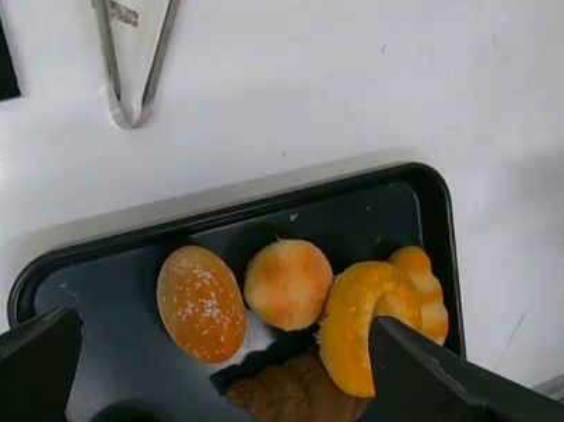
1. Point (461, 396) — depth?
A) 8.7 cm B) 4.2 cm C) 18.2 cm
A
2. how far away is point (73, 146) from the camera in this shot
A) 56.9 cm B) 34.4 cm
B
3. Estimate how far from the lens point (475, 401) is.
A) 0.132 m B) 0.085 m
B
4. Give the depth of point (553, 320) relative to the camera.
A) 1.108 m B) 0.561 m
B
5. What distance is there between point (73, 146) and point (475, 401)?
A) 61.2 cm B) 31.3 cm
B
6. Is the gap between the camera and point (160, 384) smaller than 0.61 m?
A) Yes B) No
A
